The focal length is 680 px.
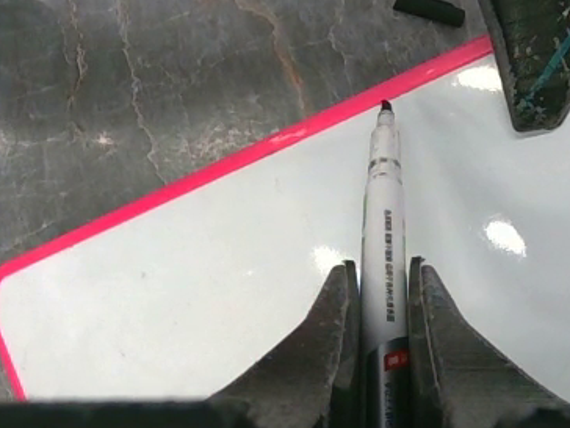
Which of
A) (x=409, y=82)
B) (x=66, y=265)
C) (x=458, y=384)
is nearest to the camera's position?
(x=458, y=384)

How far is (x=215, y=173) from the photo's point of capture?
0.821ft

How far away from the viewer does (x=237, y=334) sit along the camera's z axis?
25.5cm

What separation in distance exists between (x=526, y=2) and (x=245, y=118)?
0.757 feet

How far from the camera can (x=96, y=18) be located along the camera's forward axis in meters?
0.377

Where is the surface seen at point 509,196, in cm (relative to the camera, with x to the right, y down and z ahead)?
(6.5, -0.5, 18.7)

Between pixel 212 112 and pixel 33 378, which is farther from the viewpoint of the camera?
pixel 212 112

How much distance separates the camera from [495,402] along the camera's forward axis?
0.074m

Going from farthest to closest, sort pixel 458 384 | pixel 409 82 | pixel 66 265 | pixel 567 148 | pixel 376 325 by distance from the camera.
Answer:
1. pixel 66 265
2. pixel 409 82
3. pixel 567 148
4. pixel 376 325
5. pixel 458 384

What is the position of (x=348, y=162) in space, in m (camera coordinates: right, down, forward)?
(0.021, -0.017, 0.216)

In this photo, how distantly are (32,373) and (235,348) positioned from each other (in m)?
0.119

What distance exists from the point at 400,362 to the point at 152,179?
293 mm

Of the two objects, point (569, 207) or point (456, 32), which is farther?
point (456, 32)

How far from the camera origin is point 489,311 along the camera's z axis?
19.6 cm

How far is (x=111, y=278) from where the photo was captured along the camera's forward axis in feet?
0.956

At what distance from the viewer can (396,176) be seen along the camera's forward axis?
16.4 cm

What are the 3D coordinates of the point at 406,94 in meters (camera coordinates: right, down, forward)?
(0.037, -0.036, 0.201)

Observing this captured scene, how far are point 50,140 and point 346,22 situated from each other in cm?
17.0

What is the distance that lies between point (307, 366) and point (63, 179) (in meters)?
0.305

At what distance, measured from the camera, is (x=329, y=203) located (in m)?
0.223

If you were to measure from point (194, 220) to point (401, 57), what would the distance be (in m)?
0.184

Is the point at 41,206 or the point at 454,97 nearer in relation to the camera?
the point at 454,97

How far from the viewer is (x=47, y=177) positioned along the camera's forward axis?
371 millimetres
